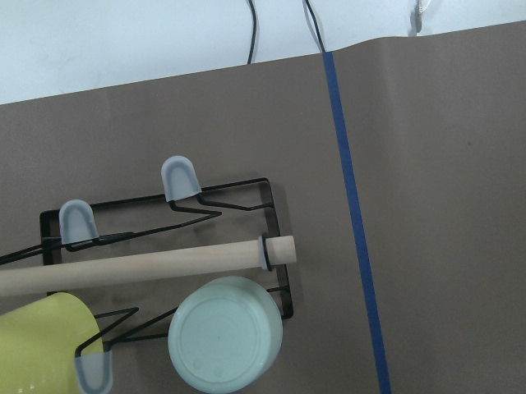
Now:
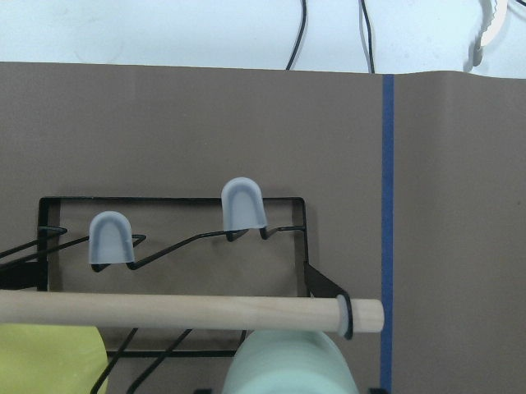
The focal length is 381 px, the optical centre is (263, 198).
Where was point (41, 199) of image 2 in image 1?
[41, 214]
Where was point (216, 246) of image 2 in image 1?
[199, 233]
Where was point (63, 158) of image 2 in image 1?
[57, 178]
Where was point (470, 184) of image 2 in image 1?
[419, 134]
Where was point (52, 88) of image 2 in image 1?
[39, 119]
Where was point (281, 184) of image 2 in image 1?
[248, 165]
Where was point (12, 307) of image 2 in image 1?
[8, 272]
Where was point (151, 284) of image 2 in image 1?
hidden
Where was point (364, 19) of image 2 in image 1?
[309, 11]
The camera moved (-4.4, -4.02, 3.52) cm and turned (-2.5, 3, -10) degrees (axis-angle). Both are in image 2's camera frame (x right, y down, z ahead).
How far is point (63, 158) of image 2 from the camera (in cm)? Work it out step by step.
Same point in image 1: (57, 178)
Lens distortion: small
With the camera's turn undone = (57, 178) rotated by (2.5, -3, 10) degrees = (38, 122)
Shift in y = 122 - 158 = -36 px
Pixels from centre = 122 - 198 = -76 px
Depth = (focal length * move down - pixels from centre * move ahead) / shift = (381 * (-4.02) - (-76) * 3.52) / (-36) = (-1531.62 - (-267.52)) / (-36) = -1264.1 / (-36) = 35.1 cm
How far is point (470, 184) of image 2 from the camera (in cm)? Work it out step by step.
Same point in image 1: (419, 134)
Lens distortion: small
With the camera's turn undone = (419, 134) rotated by (2.5, -3, 10) degrees = (407, 144)
Shift in x = 407 - 470 = -63 px
Pixels from centre = 407 - 263 = 144 px
Depth = (focal length * move right - pixels from centre * move ahead) / shift = (381 * (-4.4) - 144 * 3.52) / (-63) = (-1676.4 - 506.88) / (-63) = -2183.28 / (-63) = 34.7 cm
